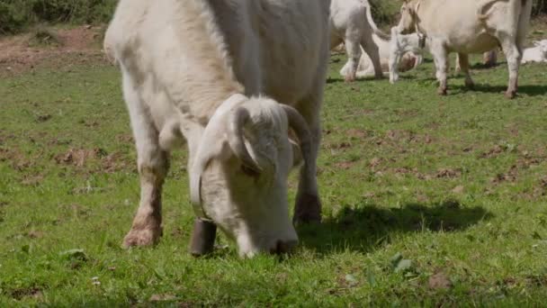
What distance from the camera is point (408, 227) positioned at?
258 inches

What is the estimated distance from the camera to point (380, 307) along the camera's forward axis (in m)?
4.17

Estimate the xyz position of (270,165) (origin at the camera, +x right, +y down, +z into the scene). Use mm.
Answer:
(-19, 69, 5047)

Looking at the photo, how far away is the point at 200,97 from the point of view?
215 inches

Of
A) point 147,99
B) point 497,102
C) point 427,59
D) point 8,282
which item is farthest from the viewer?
point 427,59

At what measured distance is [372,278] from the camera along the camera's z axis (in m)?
4.49

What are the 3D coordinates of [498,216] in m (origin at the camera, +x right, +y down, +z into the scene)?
(1.86, 0.52, 6.75)

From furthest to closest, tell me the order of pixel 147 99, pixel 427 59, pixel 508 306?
pixel 427 59 > pixel 147 99 > pixel 508 306

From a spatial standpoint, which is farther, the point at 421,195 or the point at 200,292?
the point at 421,195

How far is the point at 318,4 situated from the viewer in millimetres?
7871

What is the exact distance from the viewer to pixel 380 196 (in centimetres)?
805

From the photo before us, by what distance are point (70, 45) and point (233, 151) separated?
26.9 meters

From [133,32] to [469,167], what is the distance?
4727 millimetres

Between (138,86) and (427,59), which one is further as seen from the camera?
(427,59)

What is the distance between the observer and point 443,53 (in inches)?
651

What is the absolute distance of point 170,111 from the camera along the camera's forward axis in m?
5.90

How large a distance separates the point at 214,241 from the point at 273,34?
69.5 inches

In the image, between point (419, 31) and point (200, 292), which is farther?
point (419, 31)

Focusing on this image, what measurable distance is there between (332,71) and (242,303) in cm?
1839

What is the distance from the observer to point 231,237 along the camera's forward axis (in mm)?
5387

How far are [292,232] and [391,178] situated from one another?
3860mm

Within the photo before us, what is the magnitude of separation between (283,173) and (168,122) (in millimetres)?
1197

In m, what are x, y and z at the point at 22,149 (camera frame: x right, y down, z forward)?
(-3.59, -0.07, 11.70)
